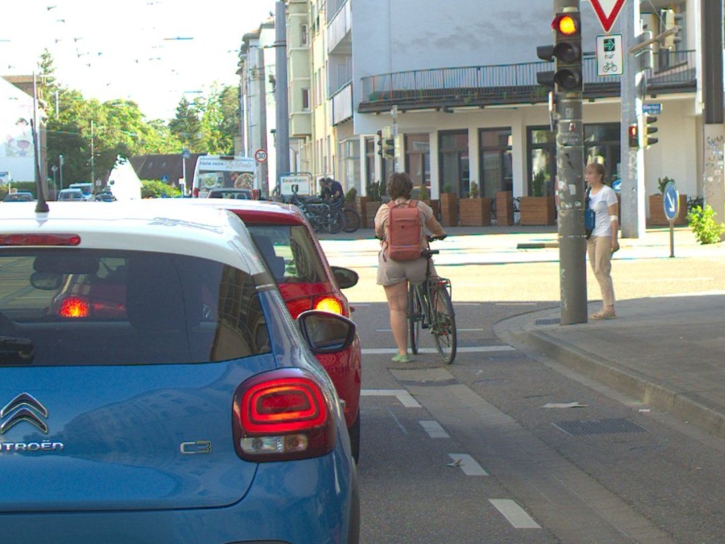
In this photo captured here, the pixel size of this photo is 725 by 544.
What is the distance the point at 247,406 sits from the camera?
574 cm

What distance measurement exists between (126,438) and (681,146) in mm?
62762

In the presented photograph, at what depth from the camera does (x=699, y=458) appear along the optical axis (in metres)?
12.8

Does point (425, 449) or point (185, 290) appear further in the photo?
point (425, 449)

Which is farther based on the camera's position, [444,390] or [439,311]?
[439,311]

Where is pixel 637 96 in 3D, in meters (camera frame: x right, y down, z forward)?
(7.78, -4.93, 64.69)

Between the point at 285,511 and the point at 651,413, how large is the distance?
10.0 metres

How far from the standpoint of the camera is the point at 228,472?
5678 mm

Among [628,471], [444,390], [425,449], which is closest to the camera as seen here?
[628,471]

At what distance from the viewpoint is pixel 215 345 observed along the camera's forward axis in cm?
583

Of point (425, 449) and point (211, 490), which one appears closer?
point (211, 490)

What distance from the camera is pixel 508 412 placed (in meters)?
16.1

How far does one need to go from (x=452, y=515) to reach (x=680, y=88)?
5361 centimetres

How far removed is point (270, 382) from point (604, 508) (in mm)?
5648

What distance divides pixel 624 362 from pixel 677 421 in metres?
3.22

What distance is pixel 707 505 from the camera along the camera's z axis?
1113 centimetres

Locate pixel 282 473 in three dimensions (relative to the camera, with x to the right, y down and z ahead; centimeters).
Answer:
(-20, 51, 581)

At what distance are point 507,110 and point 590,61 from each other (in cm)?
421

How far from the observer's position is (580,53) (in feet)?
243

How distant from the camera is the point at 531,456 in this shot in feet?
44.3

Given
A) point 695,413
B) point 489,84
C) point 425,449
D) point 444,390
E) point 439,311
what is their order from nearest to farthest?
point 425,449 → point 695,413 → point 444,390 → point 439,311 → point 489,84

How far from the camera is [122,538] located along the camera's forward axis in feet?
18.2

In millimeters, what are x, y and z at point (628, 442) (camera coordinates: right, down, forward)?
(1583, 1008, 13690)
